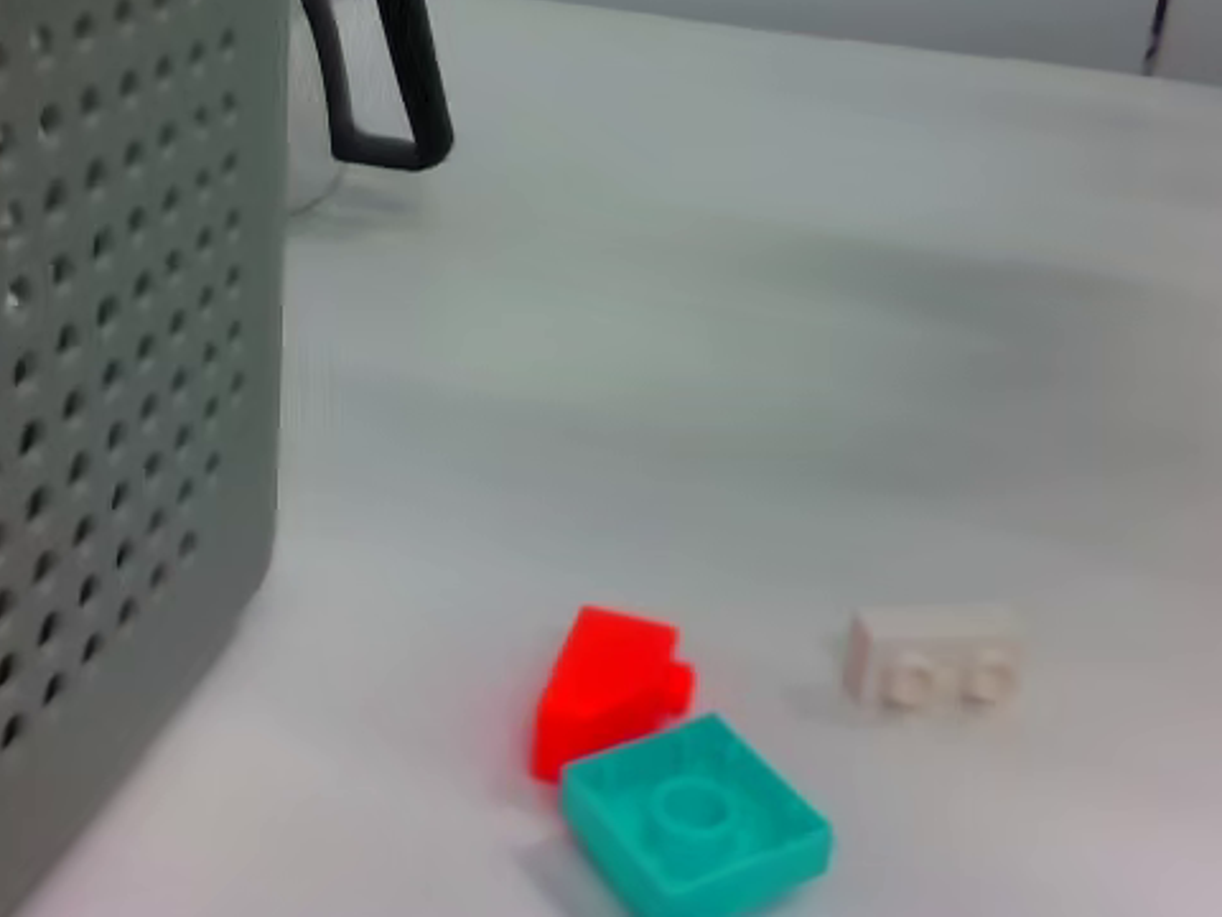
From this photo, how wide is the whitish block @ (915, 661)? 1.8 centimeters, roughly.
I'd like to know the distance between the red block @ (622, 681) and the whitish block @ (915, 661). Around 5.7 centimeters.
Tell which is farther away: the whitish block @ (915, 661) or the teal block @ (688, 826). It would be the whitish block.
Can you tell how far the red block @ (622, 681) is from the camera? About 27.4 centimeters.
